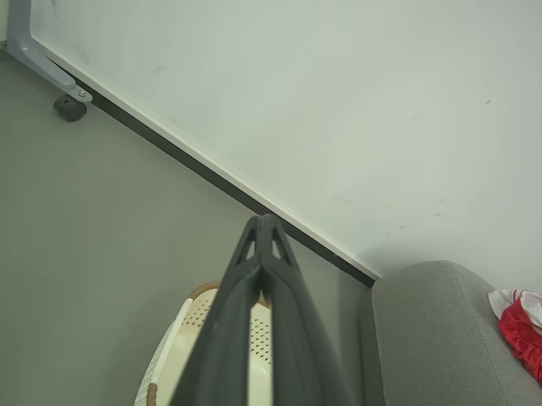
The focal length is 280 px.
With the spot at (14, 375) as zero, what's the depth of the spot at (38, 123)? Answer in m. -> 0.239 m.
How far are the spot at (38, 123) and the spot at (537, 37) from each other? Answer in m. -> 0.994 m.
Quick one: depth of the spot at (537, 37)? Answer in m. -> 0.493 m.
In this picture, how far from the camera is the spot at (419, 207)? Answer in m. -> 0.735 m.
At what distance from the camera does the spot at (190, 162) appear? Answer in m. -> 0.748 m.
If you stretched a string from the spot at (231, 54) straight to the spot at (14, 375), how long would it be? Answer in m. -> 0.652 m.
